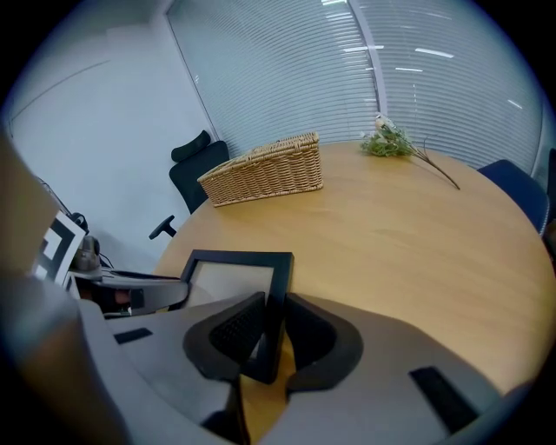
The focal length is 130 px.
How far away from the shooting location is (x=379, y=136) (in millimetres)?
278

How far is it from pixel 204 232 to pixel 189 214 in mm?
952

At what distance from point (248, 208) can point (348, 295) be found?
24.7 cm

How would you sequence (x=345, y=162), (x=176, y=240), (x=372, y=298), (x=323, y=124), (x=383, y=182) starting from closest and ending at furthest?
(x=372, y=298)
(x=383, y=182)
(x=176, y=240)
(x=345, y=162)
(x=323, y=124)

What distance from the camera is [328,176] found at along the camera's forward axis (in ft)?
0.96

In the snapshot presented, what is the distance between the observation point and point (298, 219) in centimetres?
20.7

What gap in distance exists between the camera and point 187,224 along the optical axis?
1.103 ft

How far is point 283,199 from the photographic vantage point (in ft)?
0.88

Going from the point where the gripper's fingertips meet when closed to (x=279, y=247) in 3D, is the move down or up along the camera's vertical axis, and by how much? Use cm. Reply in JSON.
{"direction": "up", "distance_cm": 2.4}

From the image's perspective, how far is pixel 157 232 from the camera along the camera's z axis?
1.771 ft

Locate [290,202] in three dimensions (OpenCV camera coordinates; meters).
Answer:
(0.021, -0.046, 0.252)

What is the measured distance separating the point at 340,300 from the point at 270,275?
69 mm

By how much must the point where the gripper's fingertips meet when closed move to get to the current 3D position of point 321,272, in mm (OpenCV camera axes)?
(52, -3, 25)

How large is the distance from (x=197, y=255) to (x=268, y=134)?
2.632ft

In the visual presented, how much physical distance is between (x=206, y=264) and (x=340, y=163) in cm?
39.0

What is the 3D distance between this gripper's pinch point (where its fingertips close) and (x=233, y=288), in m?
0.05

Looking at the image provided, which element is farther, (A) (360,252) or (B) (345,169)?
(B) (345,169)

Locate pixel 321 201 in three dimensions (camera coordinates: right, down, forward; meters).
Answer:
(0.074, -0.043, 0.226)

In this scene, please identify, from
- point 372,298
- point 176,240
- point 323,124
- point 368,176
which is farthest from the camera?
point 323,124

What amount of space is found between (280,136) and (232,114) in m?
0.37

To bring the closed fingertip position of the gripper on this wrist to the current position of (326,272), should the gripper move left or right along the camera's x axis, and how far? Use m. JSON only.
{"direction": "right", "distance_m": 0.056}

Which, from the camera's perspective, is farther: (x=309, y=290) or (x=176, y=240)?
(x=176, y=240)

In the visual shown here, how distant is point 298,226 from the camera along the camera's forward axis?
19.5 cm

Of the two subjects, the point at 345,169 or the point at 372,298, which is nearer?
the point at 372,298

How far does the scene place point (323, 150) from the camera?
0.48 meters

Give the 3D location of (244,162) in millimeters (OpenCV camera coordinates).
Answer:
(-70, -128, 245)

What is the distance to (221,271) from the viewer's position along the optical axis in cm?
13.7
